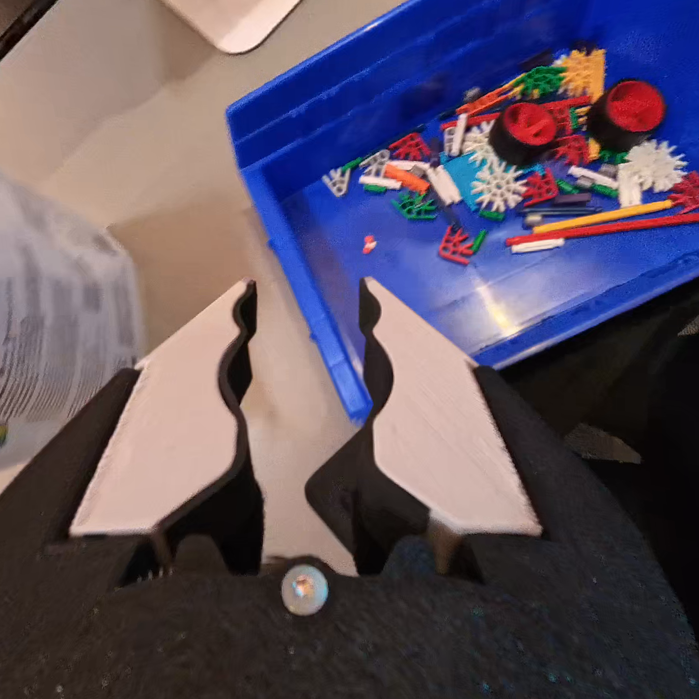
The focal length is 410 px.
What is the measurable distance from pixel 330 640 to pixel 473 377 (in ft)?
0.197

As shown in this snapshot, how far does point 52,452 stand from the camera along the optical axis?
0.071m

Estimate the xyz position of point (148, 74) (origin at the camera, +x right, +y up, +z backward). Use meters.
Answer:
(-0.189, 0.259, -0.350)

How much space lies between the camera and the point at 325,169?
329mm

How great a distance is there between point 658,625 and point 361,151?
33.5 cm

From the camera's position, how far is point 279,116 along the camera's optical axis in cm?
26.4

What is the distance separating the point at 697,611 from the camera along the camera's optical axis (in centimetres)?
29.2

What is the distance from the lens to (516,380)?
309 mm

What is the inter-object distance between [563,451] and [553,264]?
26.4 cm

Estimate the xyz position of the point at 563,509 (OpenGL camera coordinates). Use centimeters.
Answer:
(3.3, -2.4, -6.9)

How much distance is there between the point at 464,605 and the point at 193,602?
0.108ft

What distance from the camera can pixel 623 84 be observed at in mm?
287

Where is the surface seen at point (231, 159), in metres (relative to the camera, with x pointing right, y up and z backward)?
(-0.106, 0.171, -0.344)

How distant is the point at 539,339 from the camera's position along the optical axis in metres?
0.213

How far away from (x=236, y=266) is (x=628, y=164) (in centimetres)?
30.0

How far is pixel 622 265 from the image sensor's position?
30.0 cm

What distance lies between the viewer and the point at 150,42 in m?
0.350
